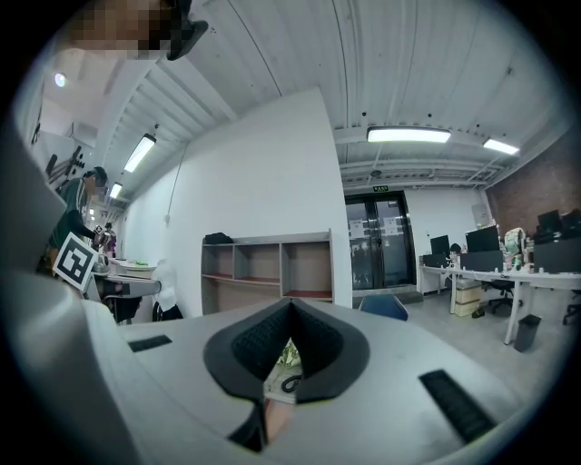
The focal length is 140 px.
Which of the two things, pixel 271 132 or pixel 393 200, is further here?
pixel 393 200

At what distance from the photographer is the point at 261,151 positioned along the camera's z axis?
101.6cm

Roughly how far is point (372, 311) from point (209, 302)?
1303mm

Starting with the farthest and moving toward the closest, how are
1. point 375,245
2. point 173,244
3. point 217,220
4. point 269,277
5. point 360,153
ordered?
point 375,245 → point 360,153 → point 173,244 → point 217,220 → point 269,277

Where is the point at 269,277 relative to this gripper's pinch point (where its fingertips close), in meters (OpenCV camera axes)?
(-0.139, 0.258, 0.715)

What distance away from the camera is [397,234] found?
287.9 cm

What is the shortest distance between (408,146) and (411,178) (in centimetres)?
128.0

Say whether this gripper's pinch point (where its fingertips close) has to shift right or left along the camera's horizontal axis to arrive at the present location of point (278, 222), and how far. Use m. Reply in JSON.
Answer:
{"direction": "left", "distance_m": 0.082}

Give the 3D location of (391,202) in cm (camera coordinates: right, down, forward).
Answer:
(257.5, -67.8, 304.0)

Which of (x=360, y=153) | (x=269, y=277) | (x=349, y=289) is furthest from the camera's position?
(x=360, y=153)

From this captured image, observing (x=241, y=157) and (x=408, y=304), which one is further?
(x=408, y=304)

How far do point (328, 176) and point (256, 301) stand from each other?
927 mm

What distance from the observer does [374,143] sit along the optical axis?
5.813 ft

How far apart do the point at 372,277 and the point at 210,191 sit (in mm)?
3560

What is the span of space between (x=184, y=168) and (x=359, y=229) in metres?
3.645

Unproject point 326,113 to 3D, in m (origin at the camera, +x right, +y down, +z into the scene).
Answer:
(0.285, -0.966, 0.923)

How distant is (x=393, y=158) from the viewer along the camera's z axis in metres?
1.965

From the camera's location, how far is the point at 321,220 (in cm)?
77.5

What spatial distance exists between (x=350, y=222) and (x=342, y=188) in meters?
2.788

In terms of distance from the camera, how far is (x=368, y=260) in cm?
300.0

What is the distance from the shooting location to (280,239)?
0.823 metres

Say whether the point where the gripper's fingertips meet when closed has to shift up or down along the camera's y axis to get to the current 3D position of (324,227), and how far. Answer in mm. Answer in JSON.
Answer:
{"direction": "up", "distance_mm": 57}

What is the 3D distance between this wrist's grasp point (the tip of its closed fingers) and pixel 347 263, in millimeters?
674

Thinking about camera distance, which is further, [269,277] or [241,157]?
[241,157]

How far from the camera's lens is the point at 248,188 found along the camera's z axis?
3.211 ft

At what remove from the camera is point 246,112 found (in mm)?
1257

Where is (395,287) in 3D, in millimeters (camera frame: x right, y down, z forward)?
(2472, 1425, 2657)
